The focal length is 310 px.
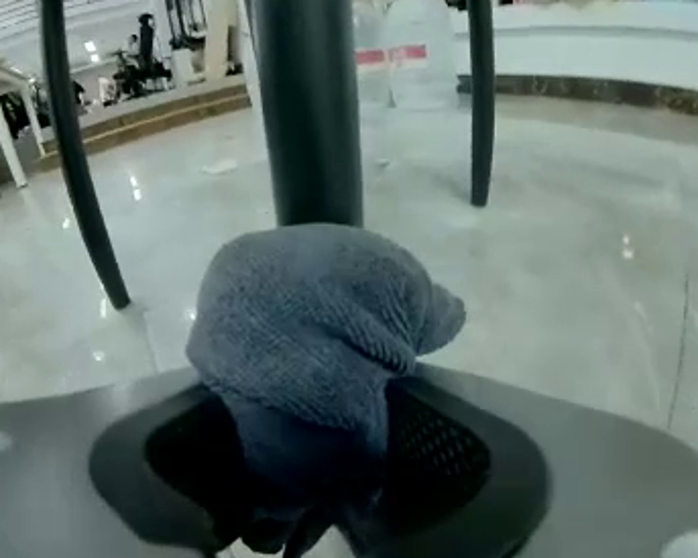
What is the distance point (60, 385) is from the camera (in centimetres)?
22.9

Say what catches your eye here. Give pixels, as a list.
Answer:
- cloth [318,335]

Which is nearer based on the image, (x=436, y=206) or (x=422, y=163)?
(x=436, y=206)

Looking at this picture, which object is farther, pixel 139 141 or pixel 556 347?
pixel 139 141

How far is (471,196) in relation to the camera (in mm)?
410

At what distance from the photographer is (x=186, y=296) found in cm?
32.8

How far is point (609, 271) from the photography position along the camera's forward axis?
0.874ft

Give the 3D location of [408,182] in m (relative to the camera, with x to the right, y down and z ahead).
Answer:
(0.103, -0.163, 0.505)

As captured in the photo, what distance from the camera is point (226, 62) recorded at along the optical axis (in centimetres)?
255.4

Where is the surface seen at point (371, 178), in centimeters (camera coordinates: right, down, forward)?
(4.3, -18.3, 54.1)

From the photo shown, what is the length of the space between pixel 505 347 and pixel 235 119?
6.180ft

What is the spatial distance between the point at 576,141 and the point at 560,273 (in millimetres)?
526

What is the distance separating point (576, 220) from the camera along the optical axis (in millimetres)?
345

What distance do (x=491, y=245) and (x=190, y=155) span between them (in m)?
1.007

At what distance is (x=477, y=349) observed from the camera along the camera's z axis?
0.234 meters

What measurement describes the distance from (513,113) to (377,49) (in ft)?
1.999

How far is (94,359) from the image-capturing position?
10.12 inches

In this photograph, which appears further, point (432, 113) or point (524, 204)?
point (432, 113)
